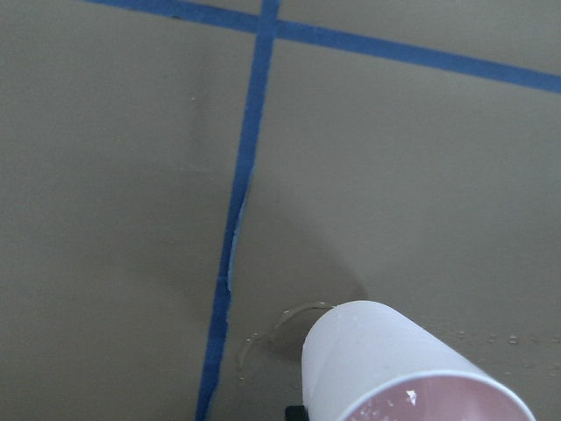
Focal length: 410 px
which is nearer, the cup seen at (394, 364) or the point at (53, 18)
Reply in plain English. That's the cup seen at (394, 364).
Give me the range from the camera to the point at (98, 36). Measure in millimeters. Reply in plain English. It's 211 mm away.
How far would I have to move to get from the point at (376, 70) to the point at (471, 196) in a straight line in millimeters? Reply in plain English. Approximately 89 mm.
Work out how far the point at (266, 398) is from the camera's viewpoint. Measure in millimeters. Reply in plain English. It's 226 mm away.
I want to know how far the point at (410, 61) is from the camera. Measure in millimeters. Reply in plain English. I'd say 228 mm.
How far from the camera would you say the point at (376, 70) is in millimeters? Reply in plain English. The camera is 226 mm from the point at (376, 70).
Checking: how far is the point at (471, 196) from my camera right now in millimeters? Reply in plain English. About 234 mm.
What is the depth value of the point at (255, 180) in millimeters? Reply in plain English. Around 222 mm.
